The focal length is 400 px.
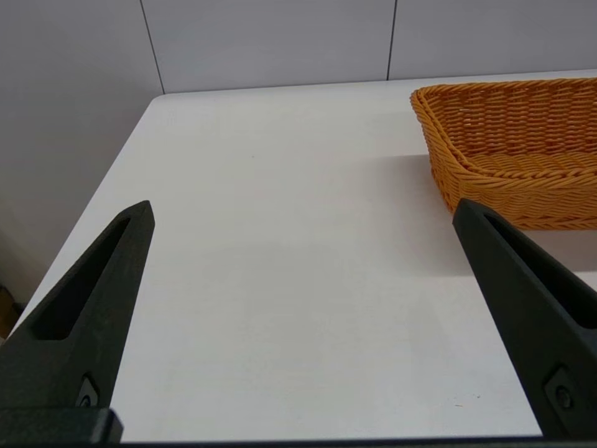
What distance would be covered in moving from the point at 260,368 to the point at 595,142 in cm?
48.3

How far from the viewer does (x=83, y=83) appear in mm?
708

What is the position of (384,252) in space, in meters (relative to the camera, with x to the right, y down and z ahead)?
(0.082, 0.028, 0.394)

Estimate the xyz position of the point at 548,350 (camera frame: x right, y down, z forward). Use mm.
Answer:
(48, 24, 79)

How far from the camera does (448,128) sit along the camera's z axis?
0.488 m

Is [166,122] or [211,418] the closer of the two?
[211,418]

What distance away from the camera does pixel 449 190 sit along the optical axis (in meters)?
0.400

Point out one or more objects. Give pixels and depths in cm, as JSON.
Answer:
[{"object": "orange basket", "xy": [548, 149], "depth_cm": 50.3}]

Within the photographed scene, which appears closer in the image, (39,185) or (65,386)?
(65,386)

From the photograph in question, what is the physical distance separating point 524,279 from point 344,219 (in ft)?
1.138

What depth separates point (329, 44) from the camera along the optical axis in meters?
0.671

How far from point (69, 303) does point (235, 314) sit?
0.268 metres

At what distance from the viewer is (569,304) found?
82 mm

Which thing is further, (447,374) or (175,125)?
(175,125)

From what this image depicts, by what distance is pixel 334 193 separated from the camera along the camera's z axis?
1.538 ft

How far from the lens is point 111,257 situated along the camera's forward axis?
0.092 metres

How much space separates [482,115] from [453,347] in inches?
11.66

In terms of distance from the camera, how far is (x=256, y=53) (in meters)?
0.677
